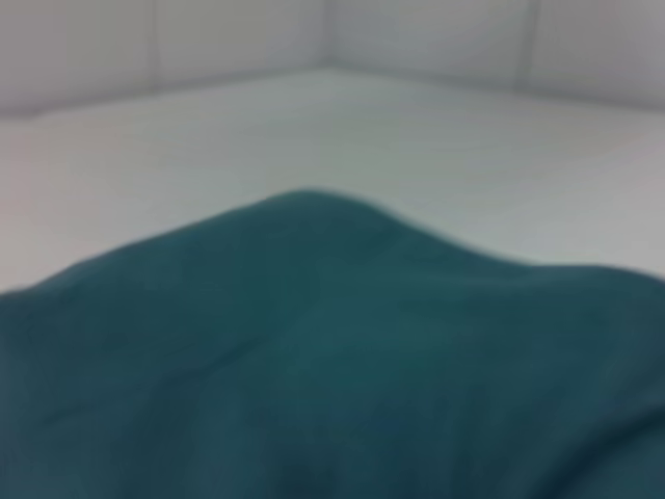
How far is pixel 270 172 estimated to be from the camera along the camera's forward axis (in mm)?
590

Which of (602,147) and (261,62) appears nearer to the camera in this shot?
(602,147)

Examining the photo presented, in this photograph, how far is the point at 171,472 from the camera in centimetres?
20.0

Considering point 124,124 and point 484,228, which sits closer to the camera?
point 484,228

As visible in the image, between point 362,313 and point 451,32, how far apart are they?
0.88 m

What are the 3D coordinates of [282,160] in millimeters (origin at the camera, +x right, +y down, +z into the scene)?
(-56, -91, 630)

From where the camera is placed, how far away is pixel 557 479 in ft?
0.62

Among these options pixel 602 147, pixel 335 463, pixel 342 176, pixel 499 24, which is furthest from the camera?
pixel 499 24

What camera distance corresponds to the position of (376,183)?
566 millimetres

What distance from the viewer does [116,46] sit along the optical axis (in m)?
0.87

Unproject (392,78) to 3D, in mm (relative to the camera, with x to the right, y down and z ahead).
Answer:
(96, -310, 1130)

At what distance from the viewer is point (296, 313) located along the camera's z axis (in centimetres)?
26.7

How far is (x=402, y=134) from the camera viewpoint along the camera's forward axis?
0.74 meters

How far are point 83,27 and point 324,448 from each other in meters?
0.79

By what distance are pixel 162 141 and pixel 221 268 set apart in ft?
1.44

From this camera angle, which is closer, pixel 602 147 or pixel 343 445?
pixel 343 445

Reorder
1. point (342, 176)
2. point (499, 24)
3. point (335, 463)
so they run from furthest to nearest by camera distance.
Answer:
point (499, 24)
point (342, 176)
point (335, 463)

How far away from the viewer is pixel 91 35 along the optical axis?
0.84m

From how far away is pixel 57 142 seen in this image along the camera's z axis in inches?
26.16

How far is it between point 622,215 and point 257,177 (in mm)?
309

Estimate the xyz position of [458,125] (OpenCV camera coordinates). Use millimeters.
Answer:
(152, -160, 798)

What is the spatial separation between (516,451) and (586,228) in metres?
0.31

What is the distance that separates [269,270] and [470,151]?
0.44m
